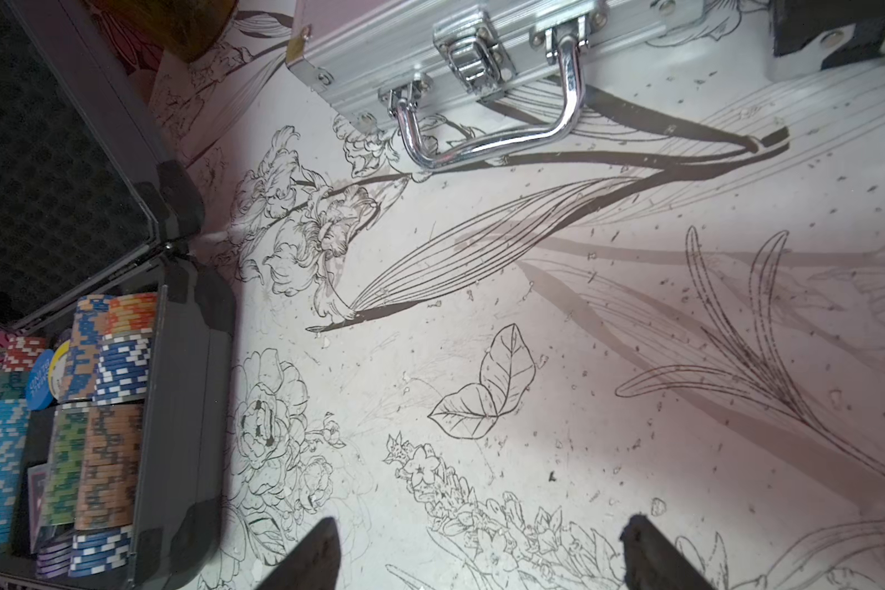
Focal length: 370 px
What's the camera's distance to the latch at (469, 45) in millimetres? Number only.
Answer:
182
fingertips—the large black case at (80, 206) distance in millimetres? Number only.
Answer:
386
Gripper needs to face the latch at (469, 45). What's the shift across and up/down in millimetres? Number only. Count left and down as positive.
Answer:
[7, -121]
